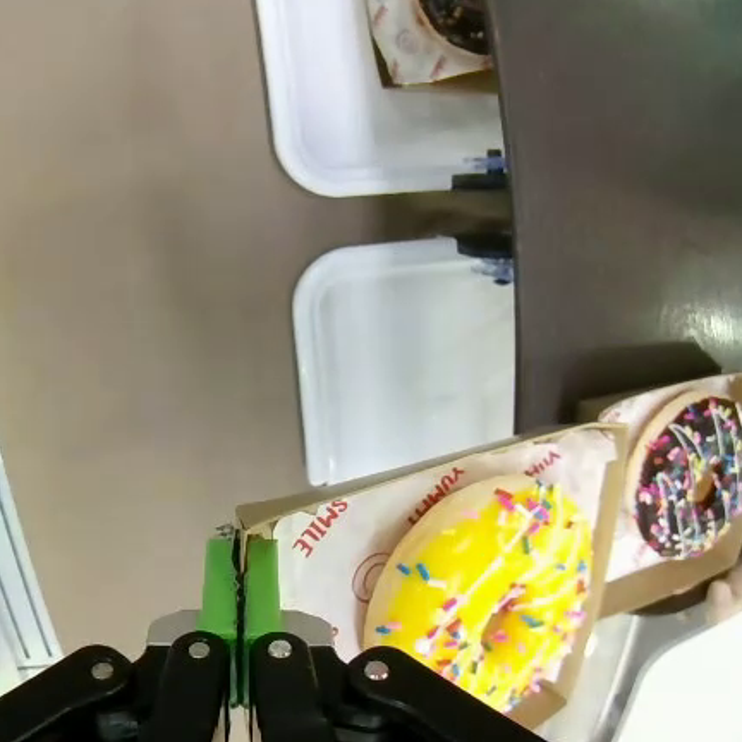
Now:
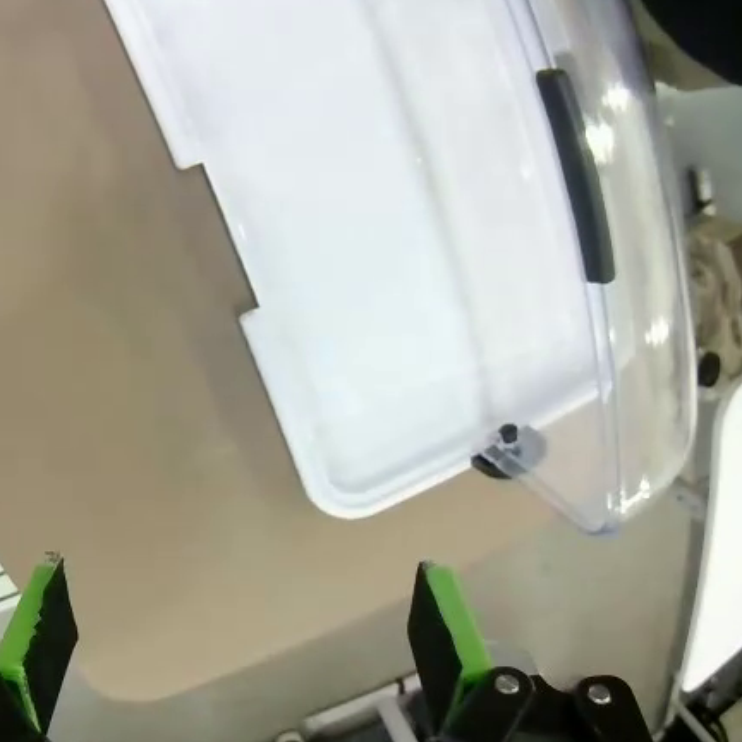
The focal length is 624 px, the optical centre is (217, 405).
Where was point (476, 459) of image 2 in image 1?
hidden
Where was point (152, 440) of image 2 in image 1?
hidden
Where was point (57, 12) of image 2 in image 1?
[252, 322]
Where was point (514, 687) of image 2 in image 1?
on the gripper
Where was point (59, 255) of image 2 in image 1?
[200, 510]
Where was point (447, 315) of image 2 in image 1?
hidden
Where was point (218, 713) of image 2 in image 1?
out of view
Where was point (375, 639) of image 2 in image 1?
hidden
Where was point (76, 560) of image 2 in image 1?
hidden
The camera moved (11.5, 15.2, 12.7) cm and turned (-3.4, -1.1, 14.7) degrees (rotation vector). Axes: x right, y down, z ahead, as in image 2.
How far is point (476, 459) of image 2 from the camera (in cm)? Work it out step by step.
Match in image 1: hidden, so can't triangulate
Estimated depth ≈ 44.9 cm
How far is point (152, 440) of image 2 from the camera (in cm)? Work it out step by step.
Match in image 1: hidden, so can't triangulate
Estimated depth ≈ 43.9 cm
